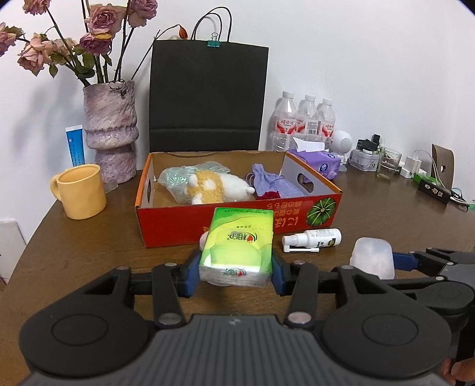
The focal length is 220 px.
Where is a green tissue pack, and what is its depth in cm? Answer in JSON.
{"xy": [236, 256], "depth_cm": 13.8}
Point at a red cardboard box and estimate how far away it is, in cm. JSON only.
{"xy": [167, 223], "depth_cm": 28.8}
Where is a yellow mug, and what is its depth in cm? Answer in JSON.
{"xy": [78, 186], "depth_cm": 31.7}
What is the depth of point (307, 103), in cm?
59.7
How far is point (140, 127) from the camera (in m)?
0.53
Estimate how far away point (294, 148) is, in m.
0.59
